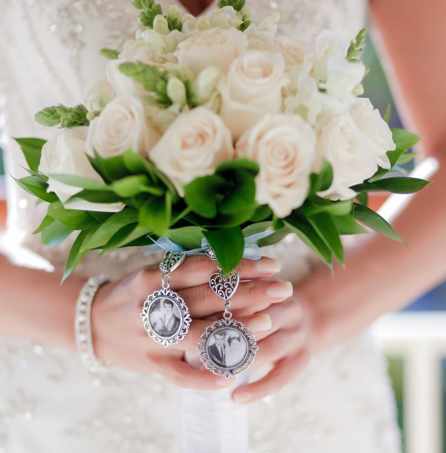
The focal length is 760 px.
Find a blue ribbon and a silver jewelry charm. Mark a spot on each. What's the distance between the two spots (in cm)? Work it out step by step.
Blue ribbon: at (205, 246), depth ≈ 46.3 cm
Silver jewelry charm: at (226, 333), depth ≈ 45.5 cm
Gap in the image plane ≈ 5.3 cm
Depth gap = 46.3 - 45.5 = 0.8 cm
Straight-line distance = √(gap in the image plane² + depth gap²) = √(5.3² + 0.8²) = 5.4 cm
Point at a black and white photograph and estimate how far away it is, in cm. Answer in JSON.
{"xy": [227, 347], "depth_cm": 45.4}
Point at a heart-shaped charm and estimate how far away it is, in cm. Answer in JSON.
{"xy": [225, 284], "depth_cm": 46.2}
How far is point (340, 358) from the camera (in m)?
0.654
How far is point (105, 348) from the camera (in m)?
0.548
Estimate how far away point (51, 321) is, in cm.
56.6
